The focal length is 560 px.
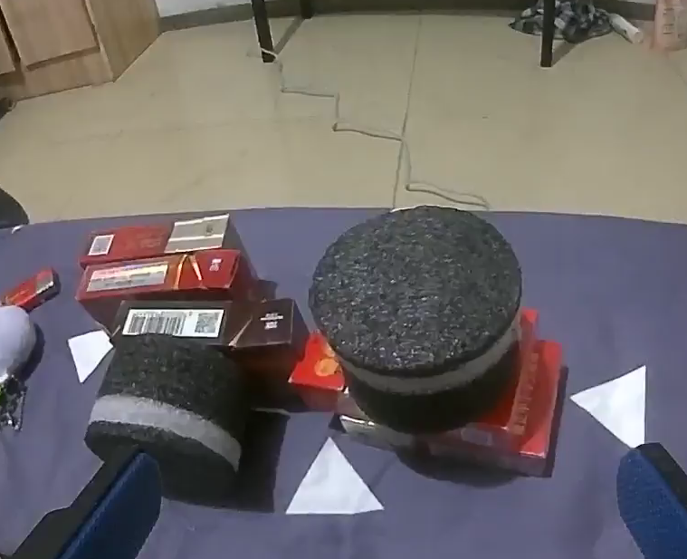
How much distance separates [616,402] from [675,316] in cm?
6.7

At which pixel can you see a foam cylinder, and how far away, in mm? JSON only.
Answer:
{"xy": [415, 312], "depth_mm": 172}

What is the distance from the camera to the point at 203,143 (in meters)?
1.372

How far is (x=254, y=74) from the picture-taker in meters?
1.595

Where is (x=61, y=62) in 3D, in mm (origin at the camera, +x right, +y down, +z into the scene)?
(-1006, -761, 1684)

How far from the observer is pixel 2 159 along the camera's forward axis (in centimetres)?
153.3

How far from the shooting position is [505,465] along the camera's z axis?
0.736ft

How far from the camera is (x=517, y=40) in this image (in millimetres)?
1581

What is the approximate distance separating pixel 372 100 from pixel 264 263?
1.160m

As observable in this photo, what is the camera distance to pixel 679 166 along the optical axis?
1.112 meters

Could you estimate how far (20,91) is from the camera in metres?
1.771

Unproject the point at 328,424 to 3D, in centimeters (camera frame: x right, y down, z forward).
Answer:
(-0.8, 7.0, 26.3)

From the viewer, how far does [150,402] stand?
0.768ft

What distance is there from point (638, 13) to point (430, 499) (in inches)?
79.52

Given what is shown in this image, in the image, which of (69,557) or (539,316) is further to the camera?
(539,316)

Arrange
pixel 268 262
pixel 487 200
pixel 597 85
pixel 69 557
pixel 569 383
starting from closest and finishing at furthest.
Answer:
pixel 69 557, pixel 569 383, pixel 268 262, pixel 487 200, pixel 597 85

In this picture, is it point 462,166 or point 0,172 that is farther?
point 0,172

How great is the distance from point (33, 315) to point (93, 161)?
1201 millimetres
